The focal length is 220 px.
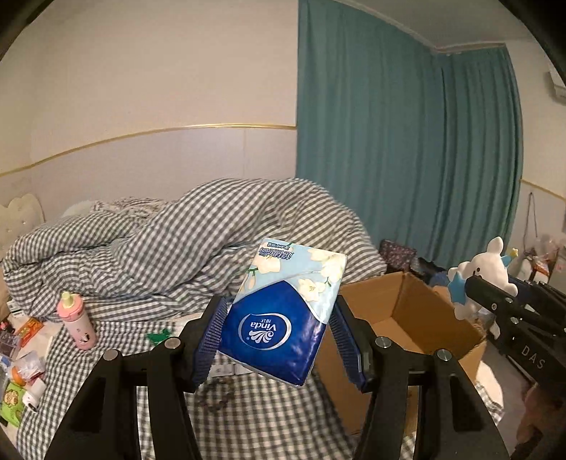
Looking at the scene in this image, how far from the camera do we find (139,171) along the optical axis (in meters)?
1.12

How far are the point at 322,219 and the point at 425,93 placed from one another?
1988 millimetres

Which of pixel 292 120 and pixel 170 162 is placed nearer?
pixel 170 162

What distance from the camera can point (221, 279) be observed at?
0.54 m

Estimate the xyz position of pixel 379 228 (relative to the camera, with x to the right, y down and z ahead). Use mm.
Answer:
(888, -22, 1903)

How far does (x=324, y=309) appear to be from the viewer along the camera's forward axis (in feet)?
0.32

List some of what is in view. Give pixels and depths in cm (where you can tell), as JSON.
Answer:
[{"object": "checked bed sheet", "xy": [115, 342], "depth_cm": 39.8}, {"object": "cardboard box", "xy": [421, 310], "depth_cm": 42.3}, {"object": "tissue pack", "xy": [280, 310], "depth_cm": 10.0}, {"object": "grey-and-white checked duvet", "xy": [177, 242], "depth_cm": 48.7}, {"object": "small green toy", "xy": [159, 336]}, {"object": "pink bottle", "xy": [76, 320]}]

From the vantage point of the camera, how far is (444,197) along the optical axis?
1.81 m

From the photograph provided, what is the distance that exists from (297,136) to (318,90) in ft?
1.28

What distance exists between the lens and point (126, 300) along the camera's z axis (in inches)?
18.52

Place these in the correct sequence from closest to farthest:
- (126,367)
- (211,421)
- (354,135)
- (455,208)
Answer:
(126,367)
(211,421)
(354,135)
(455,208)

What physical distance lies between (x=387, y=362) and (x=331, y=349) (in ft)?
1.06

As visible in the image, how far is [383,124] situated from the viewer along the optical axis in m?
1.52

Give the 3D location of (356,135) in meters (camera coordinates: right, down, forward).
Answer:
(0.547, -0.710, 1.495)

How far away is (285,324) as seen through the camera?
9.6 cm

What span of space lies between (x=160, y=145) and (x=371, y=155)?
1508 millimetres

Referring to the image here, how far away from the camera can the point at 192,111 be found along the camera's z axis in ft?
3.65
